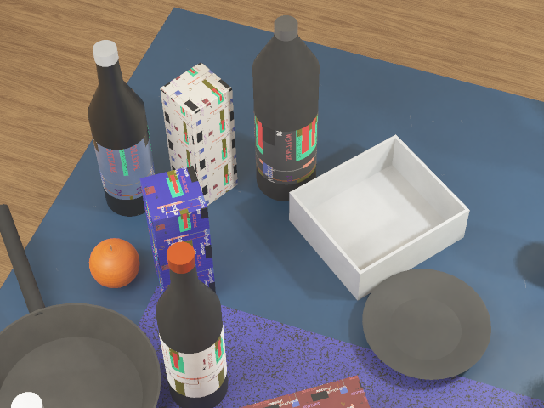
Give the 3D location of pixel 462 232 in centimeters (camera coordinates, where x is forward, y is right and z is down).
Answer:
(154.8, 26.7, 4.0)

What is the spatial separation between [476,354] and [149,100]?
25.63 inches

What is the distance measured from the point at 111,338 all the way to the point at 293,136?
1.188ft

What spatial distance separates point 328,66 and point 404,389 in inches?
22.83

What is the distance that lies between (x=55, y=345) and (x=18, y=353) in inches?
1.93

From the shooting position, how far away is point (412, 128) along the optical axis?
1684 mm

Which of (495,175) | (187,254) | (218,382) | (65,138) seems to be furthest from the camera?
(65,138)

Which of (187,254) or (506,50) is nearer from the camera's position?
(187,254)

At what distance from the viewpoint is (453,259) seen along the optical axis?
1539 mm

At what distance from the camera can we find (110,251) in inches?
58.17

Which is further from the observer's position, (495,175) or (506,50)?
(506,50)

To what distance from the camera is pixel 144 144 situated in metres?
1.492

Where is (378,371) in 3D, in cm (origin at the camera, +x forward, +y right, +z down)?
(143.4, 13.9, 21.8)

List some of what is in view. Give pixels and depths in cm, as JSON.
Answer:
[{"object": "bottle", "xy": [286, 111], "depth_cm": 144.7}]

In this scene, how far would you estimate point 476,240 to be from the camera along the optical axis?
5.113ft

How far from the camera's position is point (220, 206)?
1599 millimetres

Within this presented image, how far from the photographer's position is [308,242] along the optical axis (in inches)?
61.38

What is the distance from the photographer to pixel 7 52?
2.647 meters
